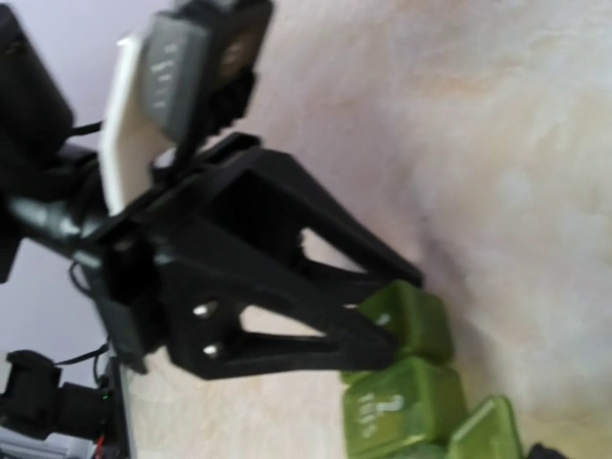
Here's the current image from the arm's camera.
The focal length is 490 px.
**Question:** What distance is the spot at <178, 157> from the camera at? (in inches) A rough figure will do. Return JSON.
**Answer:** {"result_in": 7}

**Question:** What's the range from the camera to the spot at <207, 112>? (in inches) A rough figure will do. Return JSON.
**Answer:** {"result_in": 6}

**Question:** What's the range from the camera to the spot at <475, 404>? (in inches) A rough figure will do. Return JSON.
**Answer:** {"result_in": 6}

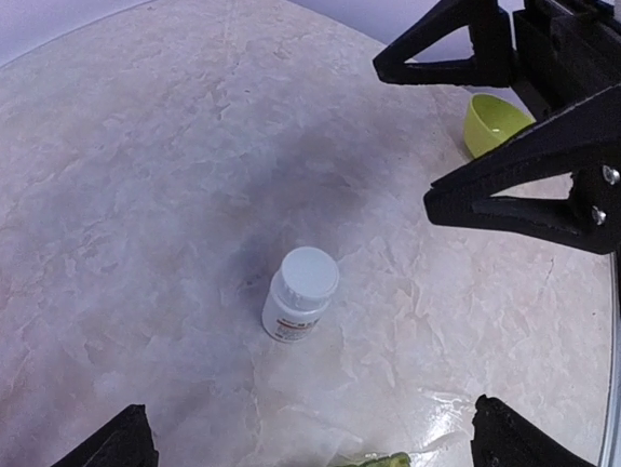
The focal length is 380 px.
**Question:** What distance is the spot at <390, 151> from the camera at? (in inches) A rough figure will do. Return JSON.
**Answer:** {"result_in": 14}

**Question:** What's the range from the camera to the spot at <510, 376>? (in inches) A rough figure will do. Return JSON.
**Answer:** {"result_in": 9}

**Question:** What's the range from the camera to the spot at <260, 63>? (in inches) A rough figure will do. Return JSON.
**Answer:** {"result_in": 16}

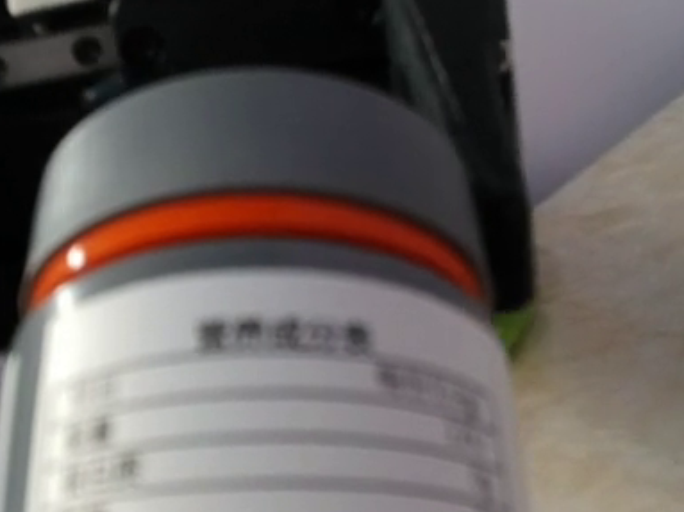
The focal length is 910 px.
**Question:** What distance is the spot at <174, 348> from the camera at? (in inches) A rough figure will do. Return JSON.
**Answer:** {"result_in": 3}

**Question:** What's the range from the camera to the spot at <477, 455>? (in inches) A rough figure will do. Return JSON.
**Answer:** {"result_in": 3}

**Question:** What's the range from the camera to the spot at <674, 245>? (in inches) A rough figure will do. Return JSON.
**Answer:** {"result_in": 24}

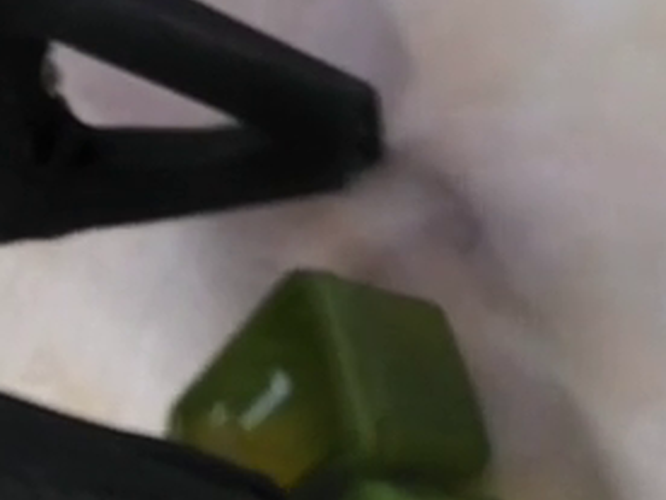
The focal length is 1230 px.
**Question:** What distance is the spot at <643, 131> from the camera at? (in inches) A rough figure will do. Return JSON.
**Answer:** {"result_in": 6}

**Question:** What's the range from the camera to the spot at <121, 269>? (in inches) A rough figure will do. Return JSON.
**Answer:** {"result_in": 10}

**Question:** What's the range from the camera to the spot at <314, 305>? (in inches) A rough figure will do. Return JSON.
**Answer:** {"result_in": 6}

